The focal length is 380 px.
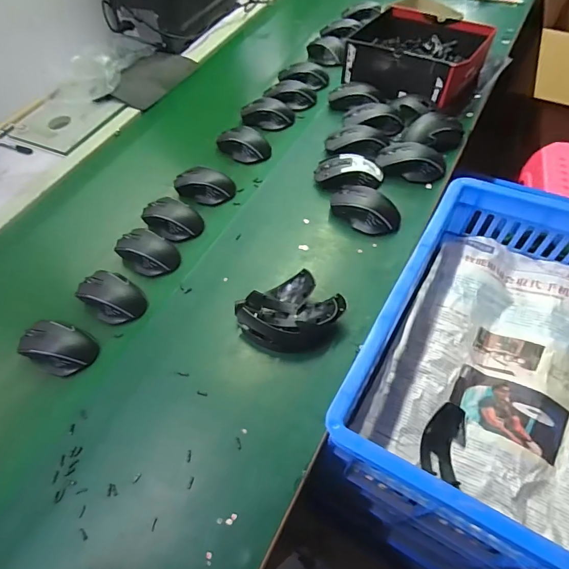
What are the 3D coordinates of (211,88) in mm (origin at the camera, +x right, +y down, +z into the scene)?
(-190, -489, 1001)

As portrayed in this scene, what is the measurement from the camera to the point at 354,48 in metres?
0.86

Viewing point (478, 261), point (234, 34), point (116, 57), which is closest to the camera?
point (478, 261)

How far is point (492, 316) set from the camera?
600 millimetres

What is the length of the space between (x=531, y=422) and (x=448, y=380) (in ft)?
0.35

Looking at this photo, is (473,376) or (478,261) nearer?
(473,376)

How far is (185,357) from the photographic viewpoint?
0.52 metres

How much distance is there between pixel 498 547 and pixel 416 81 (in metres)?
0.79

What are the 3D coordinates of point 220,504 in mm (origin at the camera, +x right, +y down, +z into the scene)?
(-72, 248, 399)

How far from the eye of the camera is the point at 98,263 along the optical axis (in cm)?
92.0

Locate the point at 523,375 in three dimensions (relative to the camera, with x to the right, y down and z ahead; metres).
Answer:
(0.324, 0.128, 0.545)

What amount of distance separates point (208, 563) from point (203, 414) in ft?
0.53

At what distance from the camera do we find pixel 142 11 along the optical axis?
0.99 meters

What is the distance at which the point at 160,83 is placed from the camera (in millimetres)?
1030

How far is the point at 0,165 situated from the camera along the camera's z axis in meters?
0.80

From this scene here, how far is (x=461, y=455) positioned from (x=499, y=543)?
10.9 centimetres

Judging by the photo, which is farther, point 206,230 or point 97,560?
point 206,230

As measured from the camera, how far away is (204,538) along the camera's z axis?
37.9 centimetres

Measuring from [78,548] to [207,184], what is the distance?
58.5 centimetres

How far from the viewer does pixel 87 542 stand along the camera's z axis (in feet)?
1.22

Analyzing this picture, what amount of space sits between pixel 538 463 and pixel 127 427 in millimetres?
518

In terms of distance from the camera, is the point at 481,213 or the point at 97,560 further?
the point at 481,213

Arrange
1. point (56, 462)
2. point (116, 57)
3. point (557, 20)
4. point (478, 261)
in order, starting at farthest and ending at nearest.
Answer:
point (557, 20) → point (116, 57) → point (478, 261) → point (56, 462)
